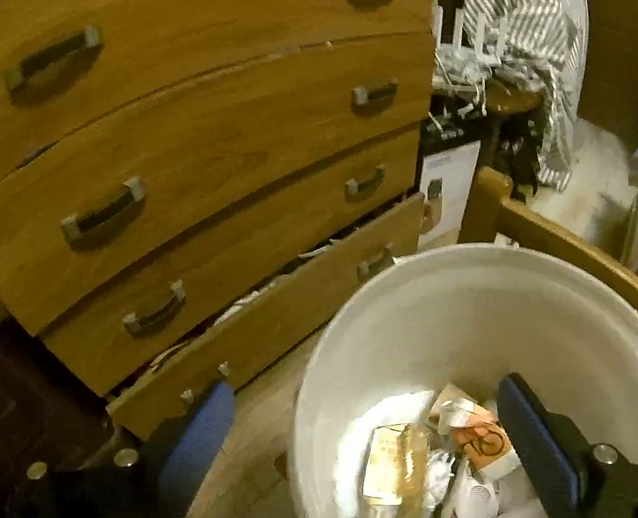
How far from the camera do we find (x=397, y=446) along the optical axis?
0.26 meters

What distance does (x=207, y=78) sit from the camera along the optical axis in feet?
1.17

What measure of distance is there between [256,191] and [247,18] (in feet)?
0.81

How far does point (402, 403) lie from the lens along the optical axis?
31.7 cm

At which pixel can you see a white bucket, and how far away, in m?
(479,275), 0.233 m

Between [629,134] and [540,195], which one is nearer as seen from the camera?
[540,195]

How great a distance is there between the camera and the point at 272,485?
56.6cm

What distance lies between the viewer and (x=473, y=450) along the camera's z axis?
0.24 m

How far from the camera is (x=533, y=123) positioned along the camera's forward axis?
88.2 centimetres

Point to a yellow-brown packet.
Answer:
(397, 475)

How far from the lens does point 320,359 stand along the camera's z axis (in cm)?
17.1

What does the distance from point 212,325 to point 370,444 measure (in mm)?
369

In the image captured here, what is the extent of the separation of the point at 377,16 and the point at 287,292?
496 millimetres

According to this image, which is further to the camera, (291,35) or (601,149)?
(601,149)

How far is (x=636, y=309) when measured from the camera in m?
0.21

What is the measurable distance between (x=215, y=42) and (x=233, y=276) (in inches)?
13.70

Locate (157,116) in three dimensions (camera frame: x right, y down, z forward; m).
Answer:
(-0.180, -0.156, 0.341)

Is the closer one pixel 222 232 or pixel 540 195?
pixel 222 232

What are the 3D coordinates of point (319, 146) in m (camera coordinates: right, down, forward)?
(-0.002, -0.172, 0.529)
